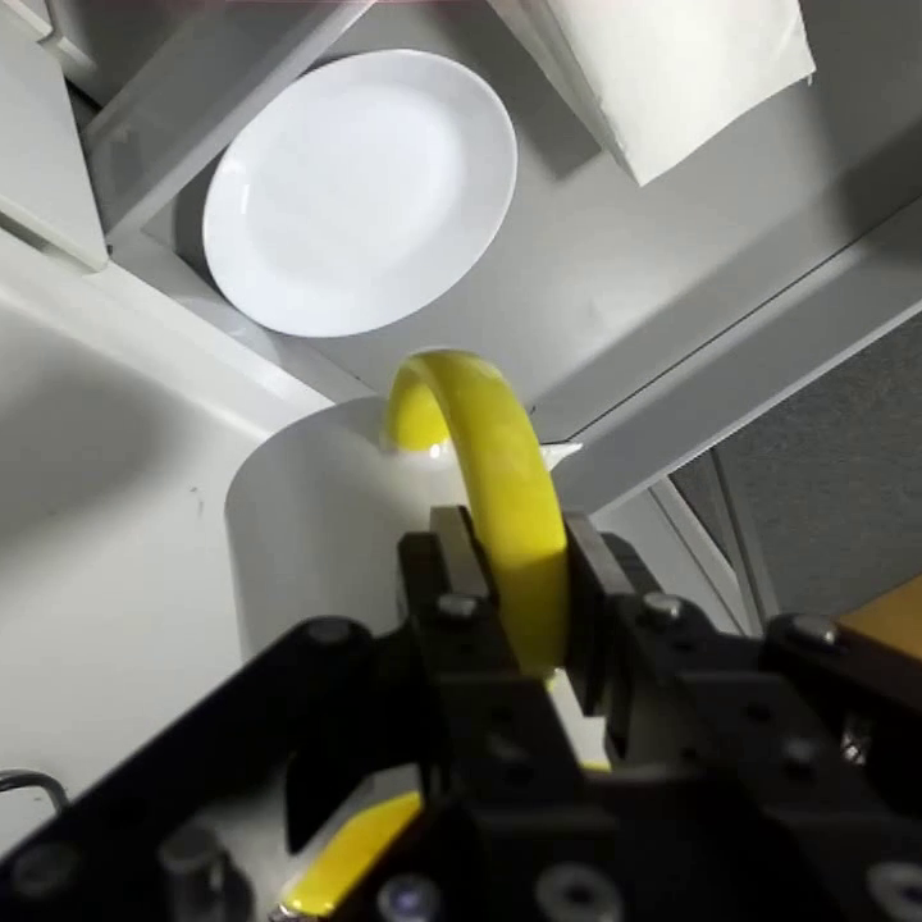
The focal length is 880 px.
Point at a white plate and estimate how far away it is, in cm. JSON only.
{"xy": [363, 181], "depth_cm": 50.7}
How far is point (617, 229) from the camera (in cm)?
61.1
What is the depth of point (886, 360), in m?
2.411
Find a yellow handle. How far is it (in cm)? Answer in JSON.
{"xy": [453, 398], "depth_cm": 16.6}
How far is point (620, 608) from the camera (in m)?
0.127
